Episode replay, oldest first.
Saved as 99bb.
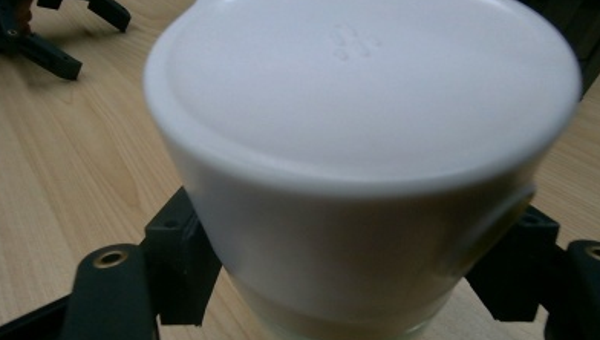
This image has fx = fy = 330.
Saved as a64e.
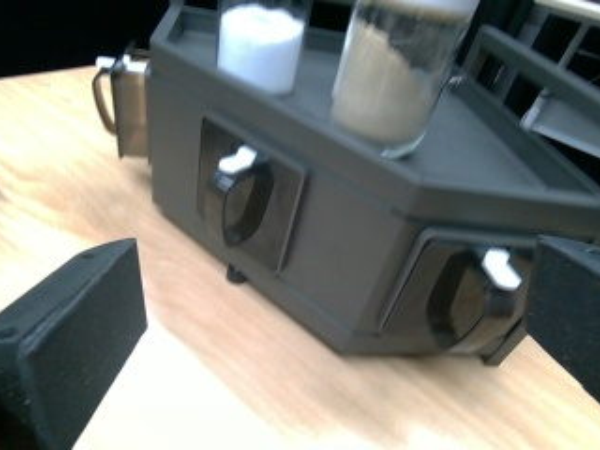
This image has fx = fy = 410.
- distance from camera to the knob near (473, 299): 18.3cm
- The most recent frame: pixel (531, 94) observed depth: 207.2cm
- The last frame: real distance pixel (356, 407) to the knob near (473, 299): 8.8cm
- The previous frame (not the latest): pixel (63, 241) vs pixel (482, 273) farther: pixel (63, 241)
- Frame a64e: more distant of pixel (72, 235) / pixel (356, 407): pixel (72, 235)
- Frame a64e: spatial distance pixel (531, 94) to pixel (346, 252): 230.3cm
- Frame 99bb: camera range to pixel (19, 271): 16.9cm
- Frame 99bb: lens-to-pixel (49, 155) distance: 22.3cm
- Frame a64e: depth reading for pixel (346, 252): 19.8cm
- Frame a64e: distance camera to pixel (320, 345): 24.3cm
